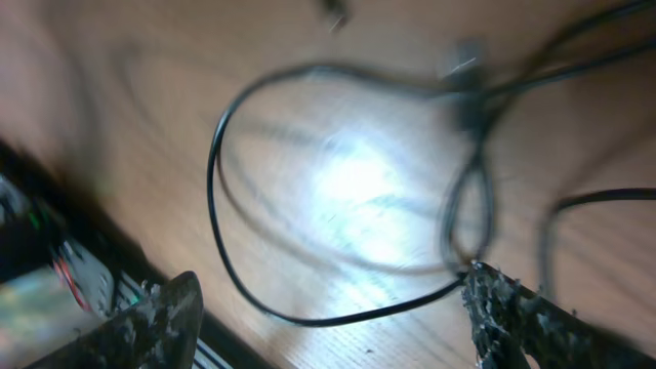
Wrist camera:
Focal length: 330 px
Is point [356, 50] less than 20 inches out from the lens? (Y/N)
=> Y.
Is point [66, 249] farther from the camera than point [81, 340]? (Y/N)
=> Y.
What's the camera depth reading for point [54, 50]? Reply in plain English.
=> In camera coordinates, point [54, 50] has a depth of 11.2 inches.
